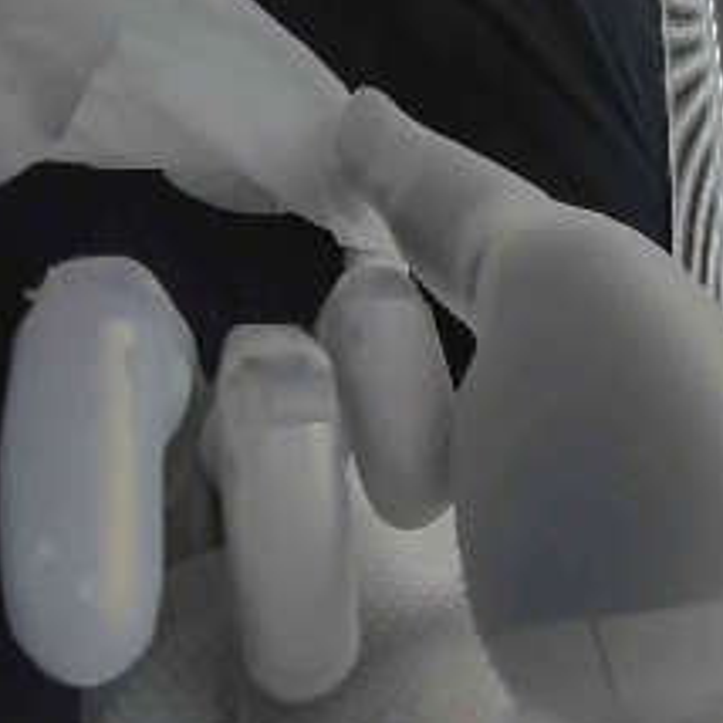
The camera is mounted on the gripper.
Q: Tell me if the spot at (592,32) is farther away than the spot at (285,261).
A: Yep
Q: what depth is the spot at (717,143) at
[inches] Leave out the unit.
A: 43.3
Q: Tell me the distance from the camera to the spot at (721,15). [inches] Leave out the unit.
A: 42.2
Q: I'd like the distance from the camera to the spot at (582,140). [inches] Leave out the unit.
A: 39.0
Q: From where this photo was taken, how far away is the spot at (640,45) in inches? Leave out the unit.
A: 45.7
Q: Range to the spot at (640,96) in inches? Leave out the unit.
A: 45.2
